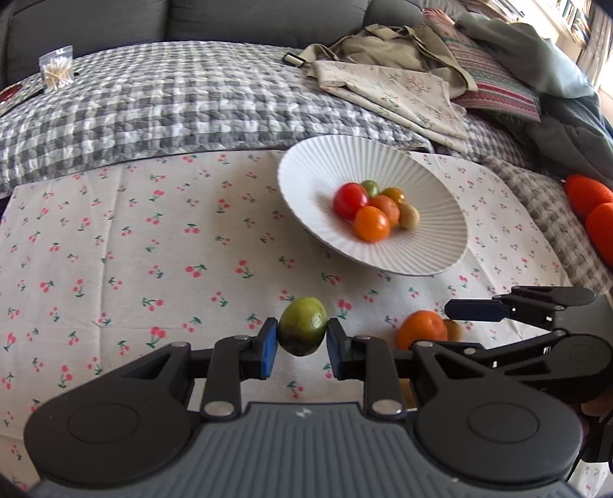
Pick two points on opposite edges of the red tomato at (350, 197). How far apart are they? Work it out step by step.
Actual size ≈ 3.8 cm
Endpoints: (336, 213), (362, 186)
Apparent size = √((362 - 336)² + (213 - 186)²) = 37 px
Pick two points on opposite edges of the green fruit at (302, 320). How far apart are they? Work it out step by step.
Actual size ≈ 3.1 cm
Endpoints: (296, 355), (307, 297)
Apparent size = √((307 - 296)² + (355 - 297)²) = 59 px
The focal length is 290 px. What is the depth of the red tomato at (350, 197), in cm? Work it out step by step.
Distance = focal length × actual size / apparent size = 290 × 3.8 / 37 = 29.8 cm
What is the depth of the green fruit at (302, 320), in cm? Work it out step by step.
Distance = focal length × actual size / apparent size = 290 × 3.1 / 59 = 15.2 cm
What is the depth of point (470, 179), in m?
0.416
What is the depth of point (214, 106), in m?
0.321
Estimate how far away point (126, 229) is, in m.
0.241
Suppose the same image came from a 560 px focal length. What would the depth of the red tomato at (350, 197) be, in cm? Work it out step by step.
Distance = focal length × actual size / apparent size = 560 × 3.8 / 37 = 57.5 cm
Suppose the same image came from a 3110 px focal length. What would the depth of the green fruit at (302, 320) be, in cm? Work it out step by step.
Distance = focal length × actual size / apparent size = 3110 × 3.1 / 59 = 163.4 cm
